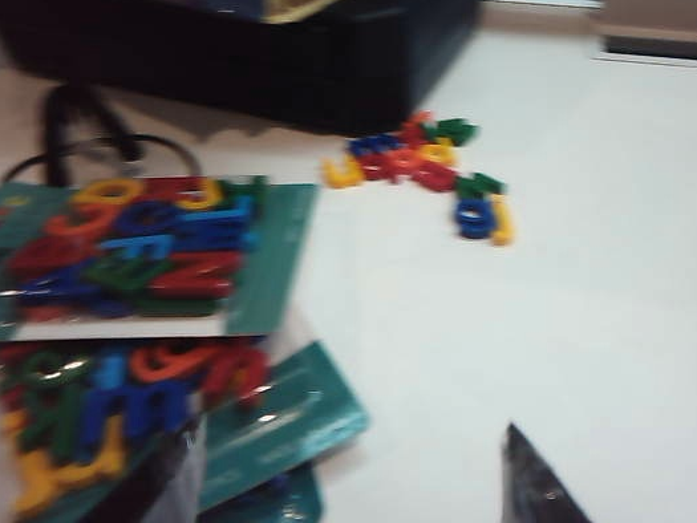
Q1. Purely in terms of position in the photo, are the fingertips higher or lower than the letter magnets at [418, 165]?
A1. Lower

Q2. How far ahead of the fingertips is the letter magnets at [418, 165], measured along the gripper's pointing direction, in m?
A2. About 0.289 m

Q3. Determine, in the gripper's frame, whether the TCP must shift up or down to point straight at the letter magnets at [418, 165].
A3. Down

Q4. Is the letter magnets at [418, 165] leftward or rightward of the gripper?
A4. Right

